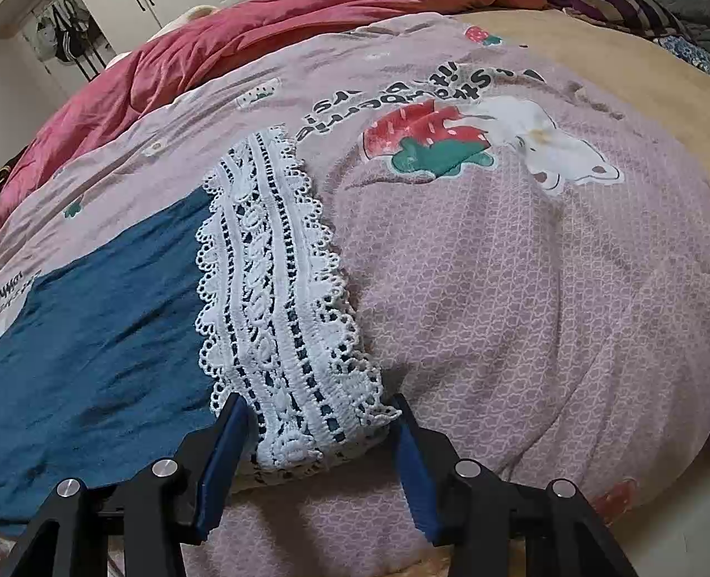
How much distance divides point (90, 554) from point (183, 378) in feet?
0.313

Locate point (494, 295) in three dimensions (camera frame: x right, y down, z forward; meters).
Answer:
(0.052, 0.002, 0.119)

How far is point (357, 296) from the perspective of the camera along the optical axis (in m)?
0.133

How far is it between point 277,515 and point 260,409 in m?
0.044

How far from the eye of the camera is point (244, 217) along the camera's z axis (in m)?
0.168

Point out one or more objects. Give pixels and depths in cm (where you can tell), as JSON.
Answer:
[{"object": "bedspread", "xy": [543, 298], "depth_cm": 11.5}, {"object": "lace hem", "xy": [276, 308]}, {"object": "pants", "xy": [81, 353], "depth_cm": 15.6}]

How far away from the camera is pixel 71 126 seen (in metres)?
0.579

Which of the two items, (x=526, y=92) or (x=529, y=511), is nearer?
(x=529, y=511)

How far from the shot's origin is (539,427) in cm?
9.8

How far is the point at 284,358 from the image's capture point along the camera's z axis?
4.39 inches

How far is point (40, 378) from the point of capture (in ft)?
0.505

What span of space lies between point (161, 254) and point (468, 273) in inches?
6.90

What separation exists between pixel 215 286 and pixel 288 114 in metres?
0.217

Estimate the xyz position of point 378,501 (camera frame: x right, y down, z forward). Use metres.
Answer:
(0.010, 0.075, 0.104)

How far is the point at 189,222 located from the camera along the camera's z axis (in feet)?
0.647

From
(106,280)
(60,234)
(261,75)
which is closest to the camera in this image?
(106,280)

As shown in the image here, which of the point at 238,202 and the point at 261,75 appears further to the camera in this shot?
the point at 261,75

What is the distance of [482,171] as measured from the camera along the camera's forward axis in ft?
0.517
